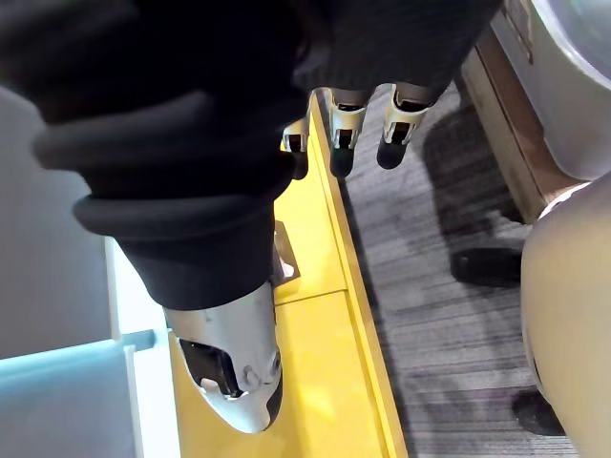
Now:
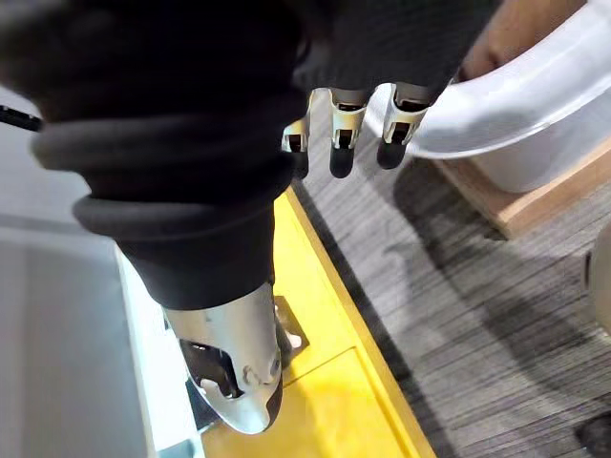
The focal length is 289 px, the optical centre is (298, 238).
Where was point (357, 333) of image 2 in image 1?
[351, 277]
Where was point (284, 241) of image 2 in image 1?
hidden
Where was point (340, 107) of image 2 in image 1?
on the gripper
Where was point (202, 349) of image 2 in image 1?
on the gripper
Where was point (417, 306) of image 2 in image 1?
[409, 265]
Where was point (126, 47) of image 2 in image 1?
on the gripper
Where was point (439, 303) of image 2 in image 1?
[432, 267]
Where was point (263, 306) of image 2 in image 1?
on the gripper
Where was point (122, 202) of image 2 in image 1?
on the gripper
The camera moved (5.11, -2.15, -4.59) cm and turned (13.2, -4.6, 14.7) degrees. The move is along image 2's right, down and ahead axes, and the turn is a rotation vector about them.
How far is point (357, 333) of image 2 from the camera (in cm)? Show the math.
Match in image 1: (351, 277)
Lens distortion: small
Corrected for the turn = (351, 277) rotated by (-13.2, 4.6, -14.7) degrees = (397, 330)
Parallax in x = 397 - 357 = 40 px
Pixels from centre = 397 - 298 = 99 px
Depth = (focal length × move right - pixels from centre × move ahead) / parallax = (289 × 5.11 - 99 × (-4.59)) / 40 = (1476.79 - (-454.41)) / 40 = 1931.2 / 40 = 48.3 cm
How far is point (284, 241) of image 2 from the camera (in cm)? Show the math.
Match in image 1: hidden, so can't triangulate
Depth ≈ 57.4 cm
